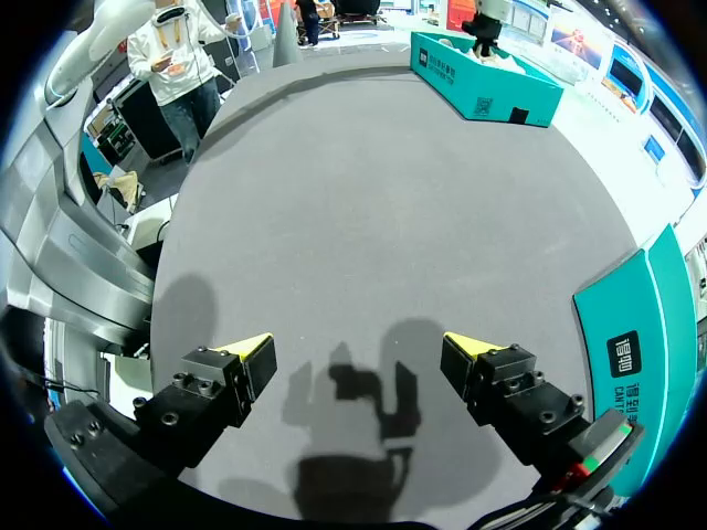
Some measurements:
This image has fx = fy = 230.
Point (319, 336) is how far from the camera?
234 millimetres.
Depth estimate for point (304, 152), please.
374 millimetres.
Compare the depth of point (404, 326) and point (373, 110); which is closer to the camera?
Point (404, 326).
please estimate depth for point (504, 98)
347 millimetres.
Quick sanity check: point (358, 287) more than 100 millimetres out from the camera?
Yes.
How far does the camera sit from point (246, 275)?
273 millimetres.
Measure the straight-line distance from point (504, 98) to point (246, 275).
585 millimetres.
